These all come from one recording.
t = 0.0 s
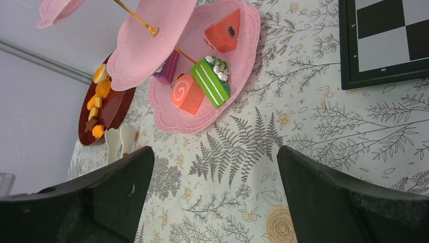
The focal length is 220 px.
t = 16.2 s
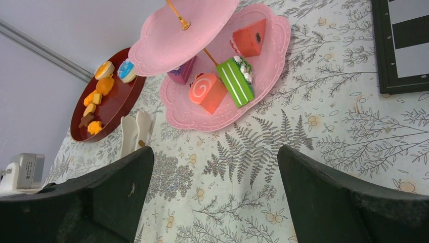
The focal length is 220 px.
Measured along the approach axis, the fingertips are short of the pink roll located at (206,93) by 17.0 cm.
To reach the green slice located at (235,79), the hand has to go right.
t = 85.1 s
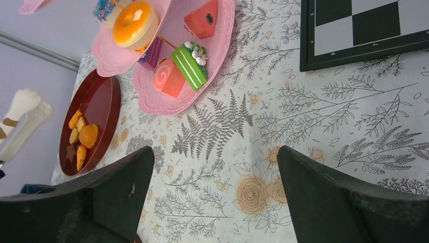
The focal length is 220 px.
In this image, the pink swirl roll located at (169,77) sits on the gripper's left.
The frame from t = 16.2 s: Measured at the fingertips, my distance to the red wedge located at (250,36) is 24.6 cm.
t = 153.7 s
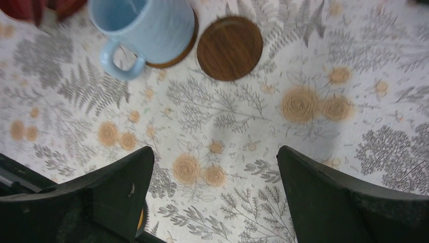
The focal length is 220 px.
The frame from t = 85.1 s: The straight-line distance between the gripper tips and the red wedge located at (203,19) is 27.8 cm.
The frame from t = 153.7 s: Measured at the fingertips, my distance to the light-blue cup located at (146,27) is 16.8 cm.
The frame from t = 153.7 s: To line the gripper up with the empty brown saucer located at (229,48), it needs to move 1.8 cm to the right.
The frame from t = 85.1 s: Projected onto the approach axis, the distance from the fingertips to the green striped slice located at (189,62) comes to 20.9 cm.
